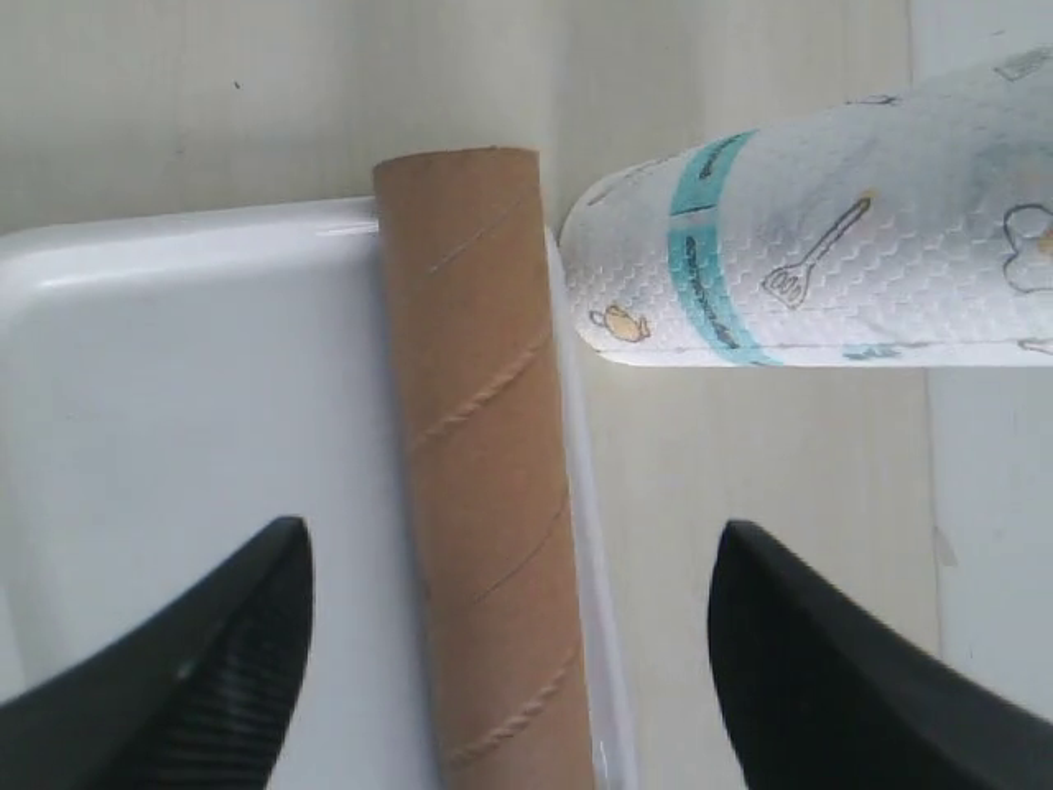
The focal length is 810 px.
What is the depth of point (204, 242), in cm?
23.8
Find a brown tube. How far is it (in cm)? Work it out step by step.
Location: (463, 226)
Endpoints: (410, 480), (564, 466)
Size in pixels = sqrt((564 - 410)^2 + (480 - 466)^2) = 155 px
Actual size ≈ 4.7 cm
Depth = focal length * actual size / size in pixels = 810 * 4.7 / 155 = 24.6 cm
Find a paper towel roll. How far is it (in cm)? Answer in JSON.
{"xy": [872, 231], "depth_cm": 20.8}
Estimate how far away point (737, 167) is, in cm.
24.9
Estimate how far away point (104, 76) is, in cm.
22.6
